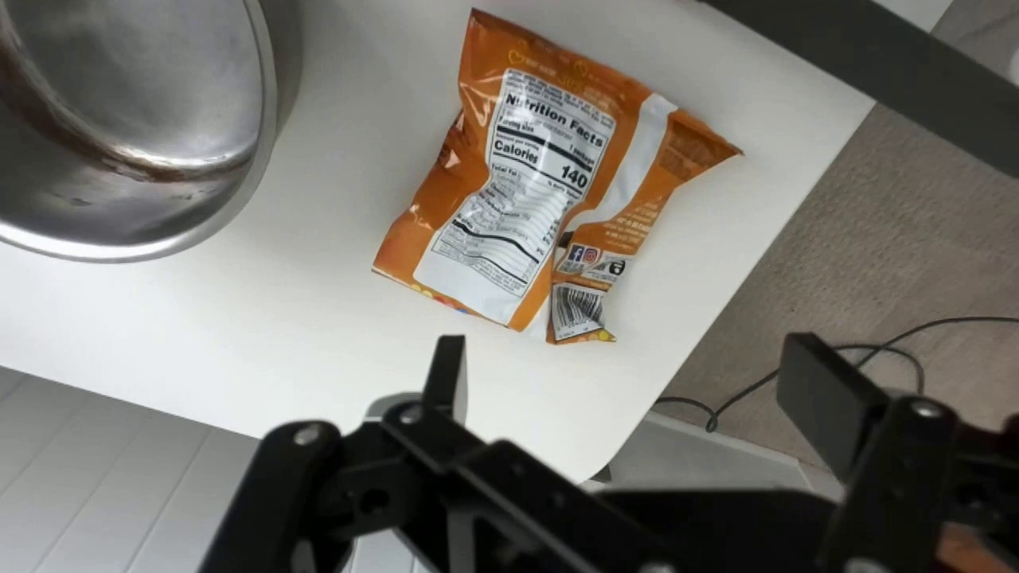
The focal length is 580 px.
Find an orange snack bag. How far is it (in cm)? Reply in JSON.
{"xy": [571, 153], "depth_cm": 24.6}
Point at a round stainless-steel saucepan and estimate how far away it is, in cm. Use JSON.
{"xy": [150, 82], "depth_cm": 26.6}
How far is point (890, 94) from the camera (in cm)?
23.1
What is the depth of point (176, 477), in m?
0.76
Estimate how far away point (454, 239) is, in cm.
27.2
